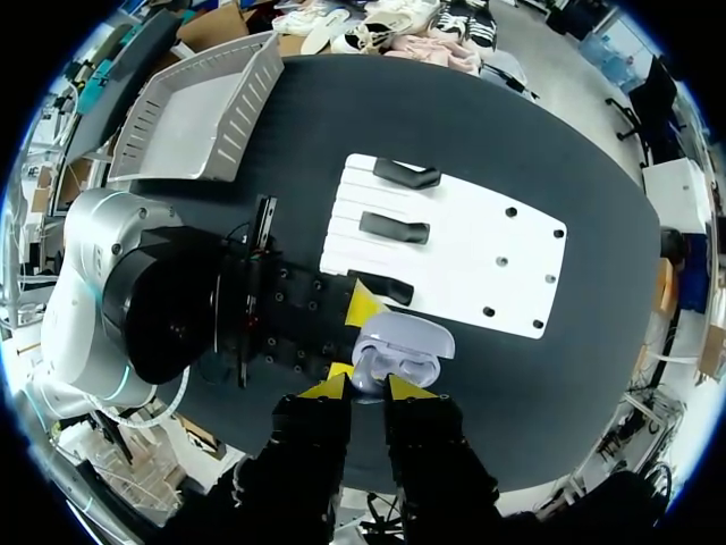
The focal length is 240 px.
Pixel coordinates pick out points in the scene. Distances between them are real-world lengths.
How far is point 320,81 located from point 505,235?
326mm

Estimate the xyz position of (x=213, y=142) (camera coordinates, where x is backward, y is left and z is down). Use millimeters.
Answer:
(-188, 170, -157)

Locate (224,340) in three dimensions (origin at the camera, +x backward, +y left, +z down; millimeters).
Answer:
(-131, 92, 35)

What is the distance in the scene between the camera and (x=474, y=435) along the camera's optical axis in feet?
0.944

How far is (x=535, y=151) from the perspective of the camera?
0.759ft

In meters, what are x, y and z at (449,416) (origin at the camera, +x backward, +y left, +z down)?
(-0.076, -0.031, 0.049)

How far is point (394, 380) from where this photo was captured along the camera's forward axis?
9.8 cm

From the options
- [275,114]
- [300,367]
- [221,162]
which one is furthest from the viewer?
[275,114]

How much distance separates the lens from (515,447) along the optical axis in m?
0.286

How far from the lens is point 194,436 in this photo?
3.660ft

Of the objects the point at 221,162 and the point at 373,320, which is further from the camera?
the point at 221,162

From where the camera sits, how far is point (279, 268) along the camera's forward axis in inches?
5.00

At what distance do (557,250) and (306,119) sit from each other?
0.370 m

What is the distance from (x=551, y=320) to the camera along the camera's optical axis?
25.7cm

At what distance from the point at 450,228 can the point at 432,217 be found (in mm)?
24

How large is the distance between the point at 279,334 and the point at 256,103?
31.5 centimetres

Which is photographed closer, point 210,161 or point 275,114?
point 210,161

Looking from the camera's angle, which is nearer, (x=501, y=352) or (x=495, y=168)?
(x=495, y=168)

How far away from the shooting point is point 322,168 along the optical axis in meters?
0.260

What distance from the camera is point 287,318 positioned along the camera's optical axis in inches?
5.31

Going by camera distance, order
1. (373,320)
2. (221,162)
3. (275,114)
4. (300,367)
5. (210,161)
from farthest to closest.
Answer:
(275,114) → (221,162) → (210,161) → (300,367) → (373,320)

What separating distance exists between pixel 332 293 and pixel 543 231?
27.5 cm

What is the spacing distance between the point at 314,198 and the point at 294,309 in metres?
0.178
